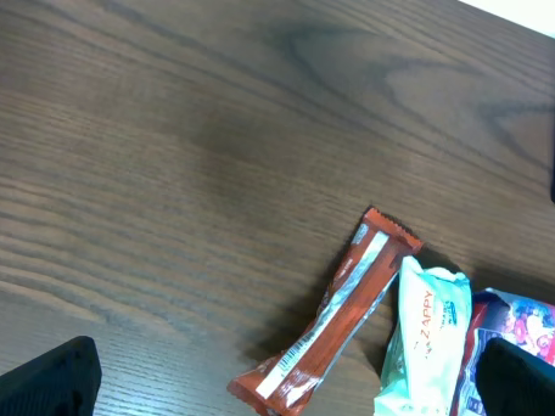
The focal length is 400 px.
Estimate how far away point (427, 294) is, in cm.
27.5
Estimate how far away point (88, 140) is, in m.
0.289
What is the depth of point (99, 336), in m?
0.273
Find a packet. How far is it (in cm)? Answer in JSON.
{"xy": [421, 369], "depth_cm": 26.3}
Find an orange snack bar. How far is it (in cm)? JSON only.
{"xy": [275, 388], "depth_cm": 25.4}
